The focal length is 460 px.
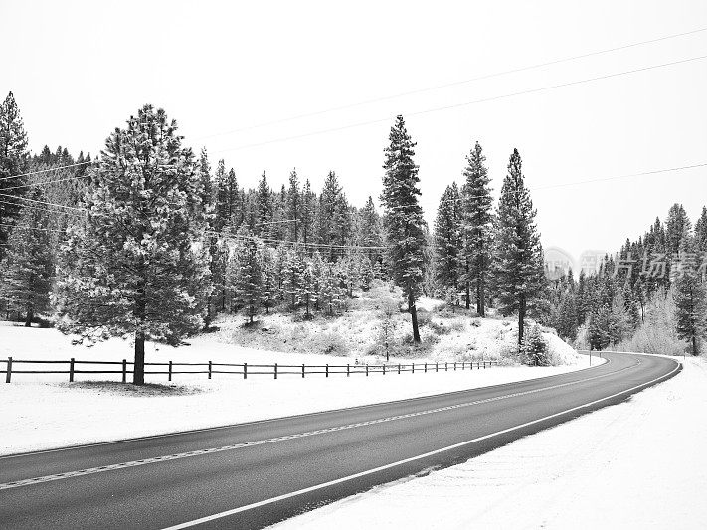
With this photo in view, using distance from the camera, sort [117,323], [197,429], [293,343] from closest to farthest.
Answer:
[197,429]
[117,323]
[293,343]

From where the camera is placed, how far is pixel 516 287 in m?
43.4

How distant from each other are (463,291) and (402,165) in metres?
27.8

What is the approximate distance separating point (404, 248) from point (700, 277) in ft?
179

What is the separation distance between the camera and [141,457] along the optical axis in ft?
32.2

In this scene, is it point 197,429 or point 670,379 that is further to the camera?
point 670,379

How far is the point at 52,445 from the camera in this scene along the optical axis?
11.2m

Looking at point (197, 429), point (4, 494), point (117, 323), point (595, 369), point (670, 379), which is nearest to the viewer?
point (4, 494)

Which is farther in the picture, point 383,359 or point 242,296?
point 242,296

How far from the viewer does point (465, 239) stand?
5772cm

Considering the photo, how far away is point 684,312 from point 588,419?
224 feet

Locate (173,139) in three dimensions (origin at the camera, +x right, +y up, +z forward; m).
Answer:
(-8.66, 6.04, 22.36)

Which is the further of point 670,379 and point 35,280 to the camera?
point 35,280

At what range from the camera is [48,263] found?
45.7 meters

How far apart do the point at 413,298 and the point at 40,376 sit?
103ft

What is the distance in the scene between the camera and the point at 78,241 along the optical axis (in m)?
20.7

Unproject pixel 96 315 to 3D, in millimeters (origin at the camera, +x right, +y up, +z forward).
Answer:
(-11276, -2234, 20510)

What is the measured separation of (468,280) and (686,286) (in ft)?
126

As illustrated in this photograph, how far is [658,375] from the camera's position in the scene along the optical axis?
34516 mm

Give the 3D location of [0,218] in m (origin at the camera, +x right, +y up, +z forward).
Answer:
(-36.57, 4.85, 48.60)

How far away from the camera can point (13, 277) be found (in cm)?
4394

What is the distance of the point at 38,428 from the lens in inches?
525

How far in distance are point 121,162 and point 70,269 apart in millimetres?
5335
